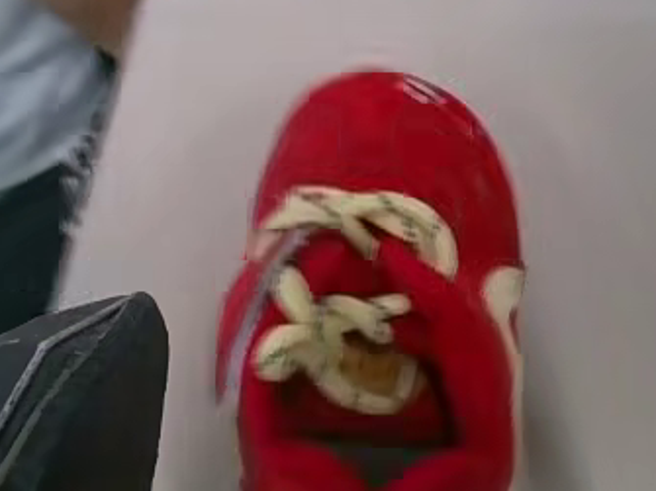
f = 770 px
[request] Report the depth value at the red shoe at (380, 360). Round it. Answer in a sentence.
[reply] The red shoe at (380, 360) has a depth from the camera of 0.14 m.
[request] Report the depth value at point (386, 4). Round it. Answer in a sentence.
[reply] Point (386, 4) has a depth from the camera of 0.28 m.
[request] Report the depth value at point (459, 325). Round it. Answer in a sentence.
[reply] Point (459, 325) has a depth from the camera of 0.14 m.
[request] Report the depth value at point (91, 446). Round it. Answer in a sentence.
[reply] Point (91, 446) has a depth from the camera of 0.07 m.
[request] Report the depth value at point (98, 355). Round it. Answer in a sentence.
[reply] Point (98, 355) has a depth from the camera of 0.08 m.
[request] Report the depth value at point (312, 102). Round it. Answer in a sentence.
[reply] Point (312, 102) has a depth from the camera of 0.23 m.
